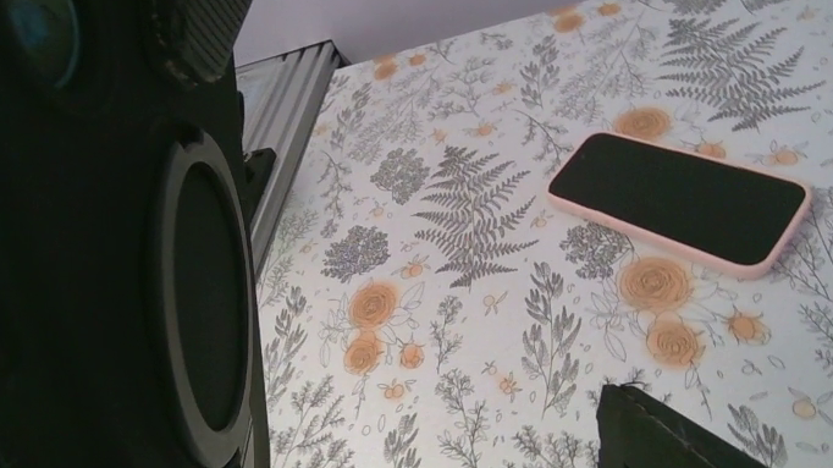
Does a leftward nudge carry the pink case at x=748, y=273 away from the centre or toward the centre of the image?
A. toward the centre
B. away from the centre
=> A
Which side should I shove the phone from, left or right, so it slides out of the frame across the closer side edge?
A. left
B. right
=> A
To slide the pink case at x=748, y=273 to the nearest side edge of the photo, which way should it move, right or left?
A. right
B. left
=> A
